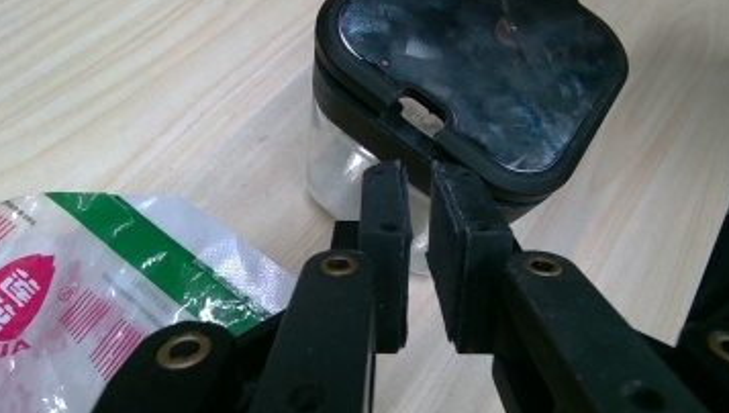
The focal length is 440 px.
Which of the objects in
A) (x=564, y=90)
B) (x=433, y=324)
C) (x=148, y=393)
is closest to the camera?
(x=148, y=393)

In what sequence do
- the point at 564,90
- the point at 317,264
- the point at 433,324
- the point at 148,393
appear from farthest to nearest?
the point at 433,324, the point at 564,90, the point at 317,264, the point at 148,393

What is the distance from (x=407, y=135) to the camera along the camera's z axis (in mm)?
95

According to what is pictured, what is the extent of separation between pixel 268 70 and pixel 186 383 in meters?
0.175

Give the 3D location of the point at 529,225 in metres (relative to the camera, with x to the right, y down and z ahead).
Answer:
(0.075, 0.009, 0.198)

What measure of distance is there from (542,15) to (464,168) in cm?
6.2

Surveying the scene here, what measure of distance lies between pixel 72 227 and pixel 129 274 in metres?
0.023

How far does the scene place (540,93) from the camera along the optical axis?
111mm

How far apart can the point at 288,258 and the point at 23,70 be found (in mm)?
136

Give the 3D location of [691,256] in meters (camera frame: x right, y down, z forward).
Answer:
(0.159, 0.024, 0.207)

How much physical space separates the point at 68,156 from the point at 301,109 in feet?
0.307

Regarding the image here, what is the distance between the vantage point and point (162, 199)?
0.426 ft

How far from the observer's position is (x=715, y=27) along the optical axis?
27.5 cm

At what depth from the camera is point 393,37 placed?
0.109 m

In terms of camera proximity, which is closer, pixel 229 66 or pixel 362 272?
pixel 362 272

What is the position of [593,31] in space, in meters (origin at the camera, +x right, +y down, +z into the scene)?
(0.066, -0.051, 0.124)

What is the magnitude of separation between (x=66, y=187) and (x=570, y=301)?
18.2 centimetres

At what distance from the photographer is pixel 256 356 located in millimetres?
69

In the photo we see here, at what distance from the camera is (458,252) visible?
0.260ft

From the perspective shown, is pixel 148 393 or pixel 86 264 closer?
pixel 148 393

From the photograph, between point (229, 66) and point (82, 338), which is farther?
point (229, 66)

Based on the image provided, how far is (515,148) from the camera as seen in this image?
0.103 meters

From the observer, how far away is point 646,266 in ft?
0.657
